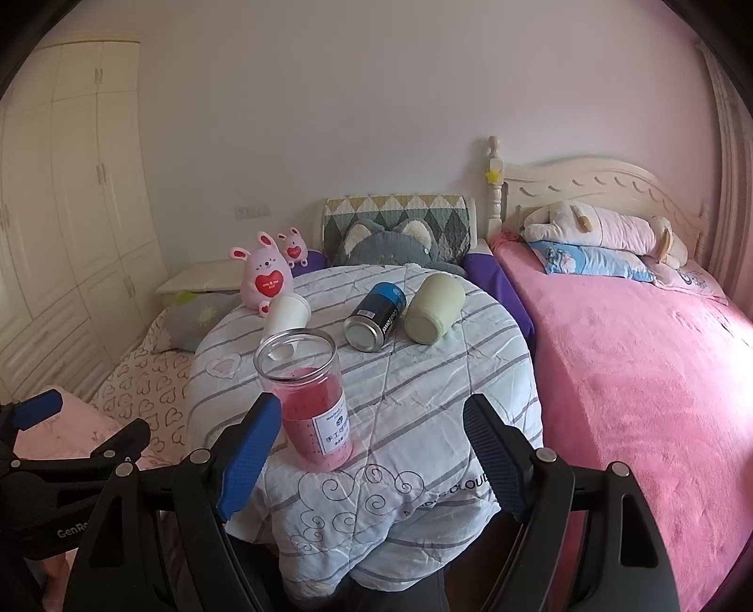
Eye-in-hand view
**Please compute the straight-line distance between the blue-and-black can at pixel column 375, row 318 and the pink bunny toy at pixel column 264, row 273. [centimetres]**
~26.7 centimetres

**Estimate the blue-and-black can at pixel column 375, row 318's real width, not how big it looks in the image. [centimetres]**
~5.9 centimetres

**whats closer to the camera the striped quilt at pixel column 424, row 377 or the pink bunny toy at pixel column 264, row 273**
the striped quilt

**what depth is the white paper cup at pixel column 286, row 313 at
[centimetres]**
~43.5 centimetres

**how far is it the pale green cup at pixel column 436, row 309 to the white paper cup at pixel column 286, row 313
[centimetres]**
~22.5 centimetres

